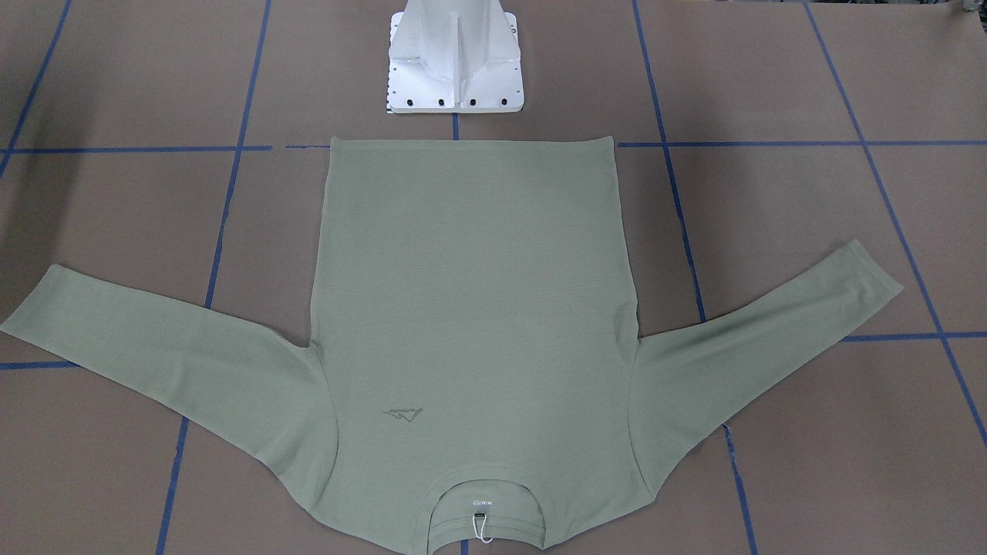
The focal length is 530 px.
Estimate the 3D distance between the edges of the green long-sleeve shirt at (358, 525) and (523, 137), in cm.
70.8
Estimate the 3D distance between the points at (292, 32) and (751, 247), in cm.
99.9
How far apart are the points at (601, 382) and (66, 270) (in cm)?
87.1
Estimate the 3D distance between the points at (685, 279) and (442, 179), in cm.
45.8
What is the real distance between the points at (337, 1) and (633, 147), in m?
0.70
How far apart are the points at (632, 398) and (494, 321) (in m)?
0.24
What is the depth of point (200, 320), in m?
0.83
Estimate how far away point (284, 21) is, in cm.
111.8
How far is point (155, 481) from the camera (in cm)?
73.8
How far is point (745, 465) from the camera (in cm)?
78.3
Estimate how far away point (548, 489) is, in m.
0.75
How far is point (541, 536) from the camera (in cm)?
72.3
